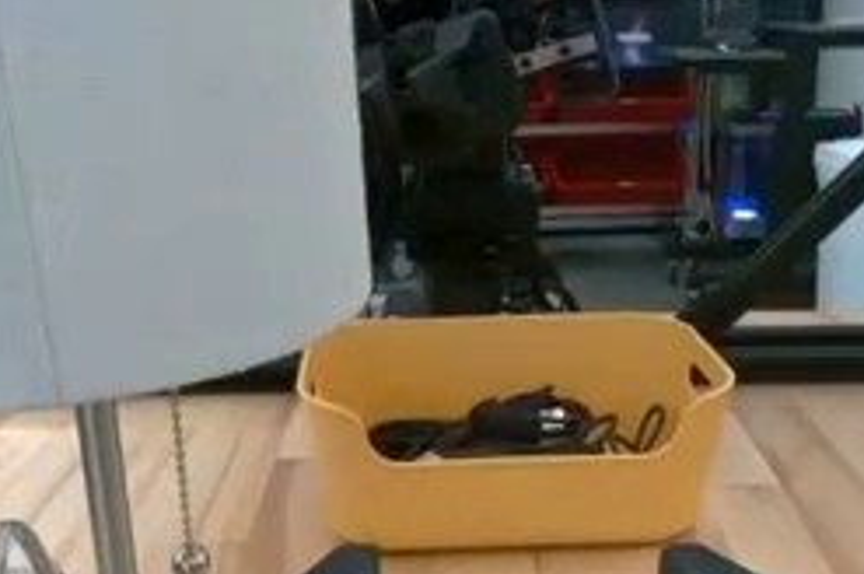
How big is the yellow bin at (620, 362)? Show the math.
Real span ≈ 18.8 cm
Edge pixels: (313, 432), (722, 432)
Span in the image = 722 - 313 = 409 px
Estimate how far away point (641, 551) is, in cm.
54.3
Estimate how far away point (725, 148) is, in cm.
456.0
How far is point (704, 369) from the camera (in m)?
0.574
